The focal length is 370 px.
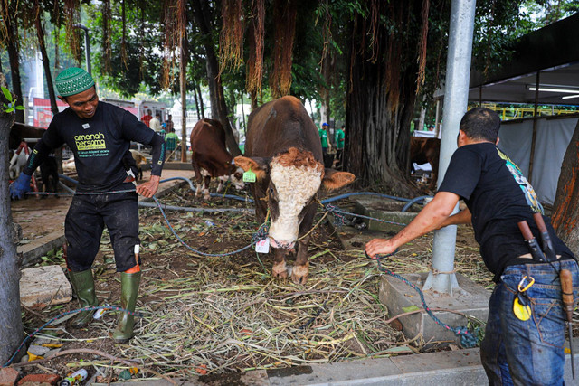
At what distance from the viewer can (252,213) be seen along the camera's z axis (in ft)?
23.2

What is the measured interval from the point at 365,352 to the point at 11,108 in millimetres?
3072

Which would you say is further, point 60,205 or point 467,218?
point 60,205

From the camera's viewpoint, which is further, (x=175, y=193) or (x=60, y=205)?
(x=175, y=193)

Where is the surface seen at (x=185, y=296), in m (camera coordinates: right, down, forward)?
(-1.04, 1.03, 3.65)

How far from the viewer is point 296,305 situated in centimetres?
360

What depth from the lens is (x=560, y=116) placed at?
27.2ft

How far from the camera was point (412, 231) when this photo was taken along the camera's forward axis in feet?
6.79

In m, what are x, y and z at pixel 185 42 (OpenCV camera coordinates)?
(-1.56, -2.26, 5.52)

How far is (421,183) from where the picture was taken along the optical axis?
39.8 ft

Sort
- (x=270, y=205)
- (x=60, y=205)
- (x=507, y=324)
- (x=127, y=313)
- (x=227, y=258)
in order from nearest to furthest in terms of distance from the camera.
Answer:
1. (x=507, y=324)
2. (x=127, y=313)
3. (x=270, y=205)
4. (x=227, y=258)
5. (x=60, y=205)

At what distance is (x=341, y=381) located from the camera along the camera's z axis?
233 cm

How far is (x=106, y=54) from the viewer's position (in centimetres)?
540

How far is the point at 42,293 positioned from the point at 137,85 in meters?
15.4

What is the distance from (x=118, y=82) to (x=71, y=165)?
4.35 m

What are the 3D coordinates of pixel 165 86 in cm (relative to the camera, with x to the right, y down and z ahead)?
(-163, -140, 479)

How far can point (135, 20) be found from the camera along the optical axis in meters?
13.1

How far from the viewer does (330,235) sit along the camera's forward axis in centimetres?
604

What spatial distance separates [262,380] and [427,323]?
1377 millimetres

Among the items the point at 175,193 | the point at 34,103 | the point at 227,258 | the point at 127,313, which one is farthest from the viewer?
the point at 34,103

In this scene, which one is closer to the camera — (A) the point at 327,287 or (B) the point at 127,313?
(B) the point at 127,313

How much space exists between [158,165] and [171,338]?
4.75 feet

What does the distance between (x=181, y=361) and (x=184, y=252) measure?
244cm
